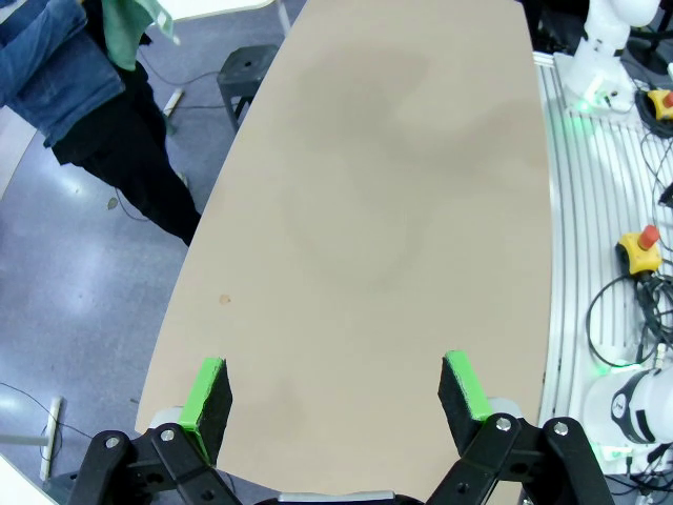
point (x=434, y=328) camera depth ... 522 millimetres
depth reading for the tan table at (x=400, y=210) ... 602 millimetres
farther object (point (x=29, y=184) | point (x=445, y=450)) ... point (x=29, y=184)
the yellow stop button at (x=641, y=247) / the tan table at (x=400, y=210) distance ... 499 millimetres
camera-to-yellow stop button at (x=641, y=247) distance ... 574 millimetres
